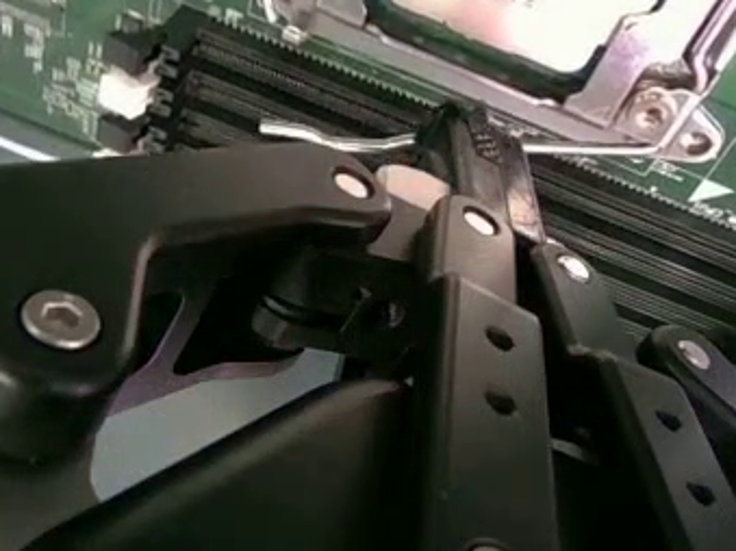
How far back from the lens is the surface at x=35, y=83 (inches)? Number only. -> 7.7
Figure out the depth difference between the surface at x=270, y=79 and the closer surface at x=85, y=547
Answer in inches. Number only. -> 4.4
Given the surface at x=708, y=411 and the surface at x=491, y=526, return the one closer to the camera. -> surface at x=491, y=526
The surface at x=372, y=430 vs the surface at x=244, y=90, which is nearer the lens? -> surface at x=372, y=430
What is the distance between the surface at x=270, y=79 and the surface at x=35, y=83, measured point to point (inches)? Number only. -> 2.3
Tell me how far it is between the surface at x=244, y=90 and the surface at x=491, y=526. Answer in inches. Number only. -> 4.9
